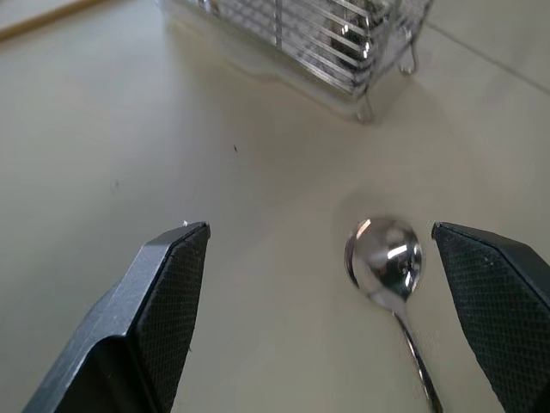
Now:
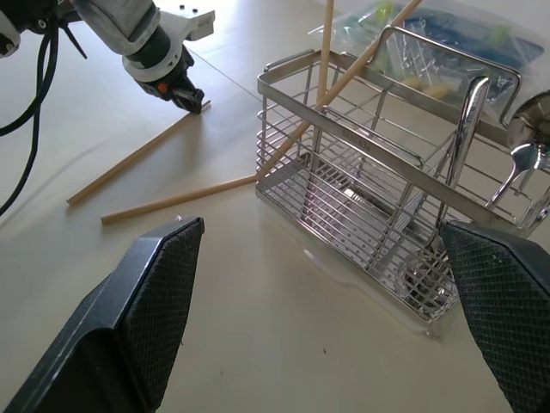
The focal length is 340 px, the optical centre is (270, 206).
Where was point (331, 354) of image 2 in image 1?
[238, 146]
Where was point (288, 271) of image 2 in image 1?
[190, 67]
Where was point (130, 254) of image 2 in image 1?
on the gripper
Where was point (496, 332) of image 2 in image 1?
on the gripper
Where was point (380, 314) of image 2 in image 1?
[300, 99]
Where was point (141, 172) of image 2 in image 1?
out of view
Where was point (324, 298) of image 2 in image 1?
[233, 90]
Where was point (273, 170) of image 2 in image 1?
out of view
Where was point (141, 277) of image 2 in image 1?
on the gripper
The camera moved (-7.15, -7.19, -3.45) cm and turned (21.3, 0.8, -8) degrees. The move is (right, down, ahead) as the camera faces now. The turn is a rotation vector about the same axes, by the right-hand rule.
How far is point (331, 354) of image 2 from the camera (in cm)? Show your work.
Match in image 1: (238, 146)
Lens distortion: small
Without the rotation = (238, 146) rotated by (-21.3, -0.8, 8) degrees = (233, 269)
Disparity in x = 233 - 331 = -98 px
Pixels from centre = 233 - 270 = -37 px
Depth = (focal length * move right - pixels from centre * move ahead) / disparity = (340 * (-7.15) - (-37) * (-3.45)) / (-98) = (-2431 - 127.65) / (-98) = -2558.65 / (-98) = 26.1 cm
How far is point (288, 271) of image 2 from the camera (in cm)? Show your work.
Match in image 1: (190, 67)
Lens distortion: small
Without the rotation = (190, 67) rotated by (-21.3, -0.8, 8) degrees = (202, 191)
Disparity in x = 202 - 288 = -86 px
Pixels from centre = 202 - 270 = -68 px
Depth = (focal length * move right - pixels from centre * move ahead) / disparity = (340 * (-7.15) - (-68) * (-3.45)) / (-86) = (-2431 - 234.6) / (-86) = -2665.6 / (-86) = 31.0 cm
